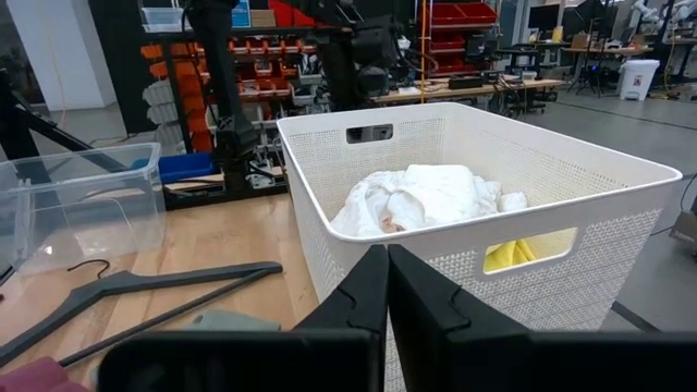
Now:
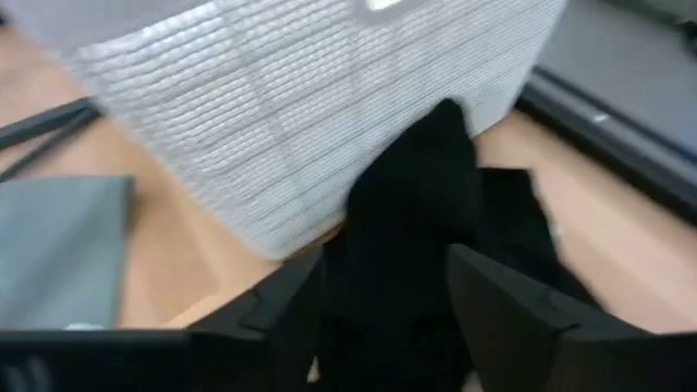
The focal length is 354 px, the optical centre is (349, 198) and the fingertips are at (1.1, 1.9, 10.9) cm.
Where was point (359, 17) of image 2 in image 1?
[477, 277]
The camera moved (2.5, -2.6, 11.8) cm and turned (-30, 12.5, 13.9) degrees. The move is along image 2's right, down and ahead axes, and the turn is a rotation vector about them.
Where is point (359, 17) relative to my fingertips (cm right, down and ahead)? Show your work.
In image 1: (477, 277)
Lens distortion: small
Without the rotation = (477, 277) rotated by (30, -12.5, -13.9) degrees = (389, 65)
Parallax in y = 65 - 17 = 48 px
Pixels from centre = 65 - 198 = -133 px
Depth = (focal length * move down - pixels from centre * move ahead) / parallax = (354 * (-2.6) - (-133) * 11.8) / 48 = (-920.4 - (-1569.4)) / 48 = 649 / 48 = 13.5 cm
Right of the camera = (x - centre x) * depth / focal length = (359 - 349) * 13.5 / 354 = 0.4 cm
Down from the camera = (y - centre y) * depth / focal length = (17 - 198) * 13.5 / 354 = -6.9 cm
Offset = (right, down, depth) - fingertips = (0.4, -6.9, 13.5) - (1.1, 1.9, 10.9) = (-0.7, -8.8, 2.6) cm
Between the fingers? no
